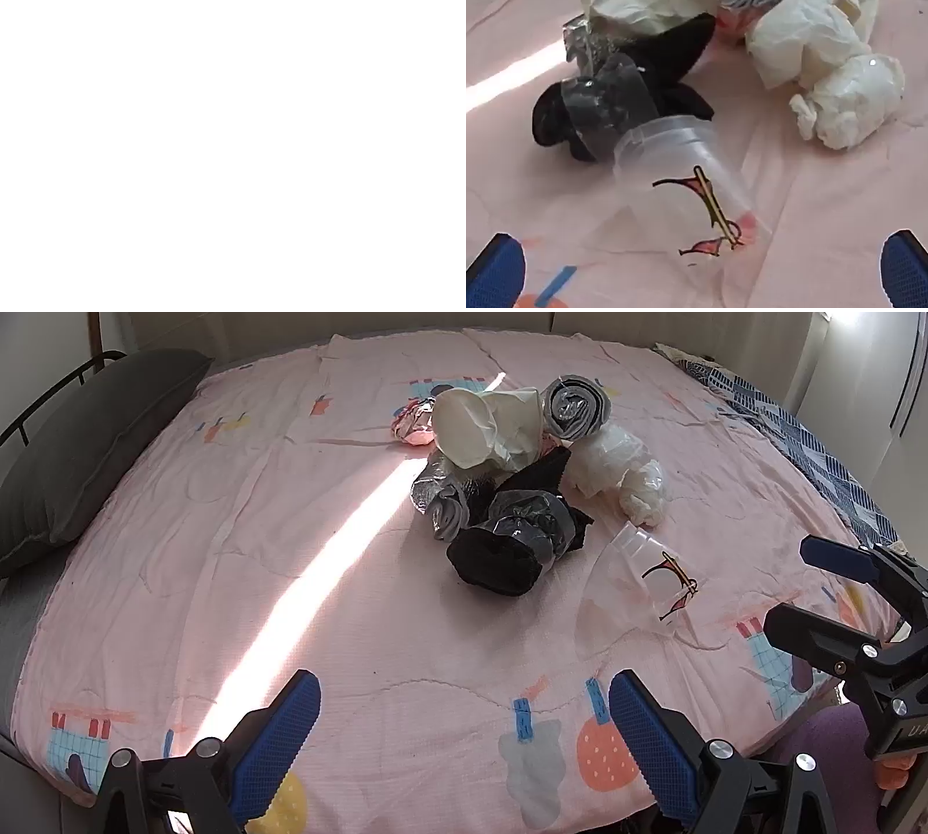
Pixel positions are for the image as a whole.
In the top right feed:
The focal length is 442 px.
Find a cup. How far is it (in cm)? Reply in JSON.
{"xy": [688, 193], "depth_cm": 19.3}
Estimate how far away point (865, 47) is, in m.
0.25
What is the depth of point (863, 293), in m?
0.19
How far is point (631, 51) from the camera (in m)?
0.27
